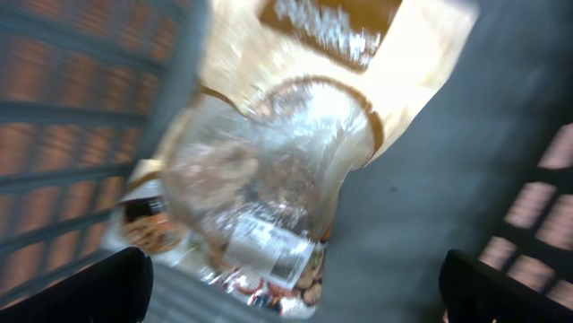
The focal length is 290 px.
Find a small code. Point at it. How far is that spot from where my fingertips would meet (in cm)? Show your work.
Where the fingertips would meet: at (284, 265), depth ≈ 9.5 cm
Small code: at (289, 263), depth ≈ 18.8 cm
Forward = object depth - fingertip depth = 18.8 - 9.5 = 9.3 cm
Right of the fingertips ≈ 0.2 cm
Down from the fingertips ≈ 3.1 cm
Straight-line distance = √(forward² + right² + down²) = √(9.3² + 0.2² + 3.1²) = 9.8 cm
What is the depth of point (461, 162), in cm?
18.2
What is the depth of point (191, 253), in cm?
20.1
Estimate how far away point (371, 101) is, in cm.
17.6
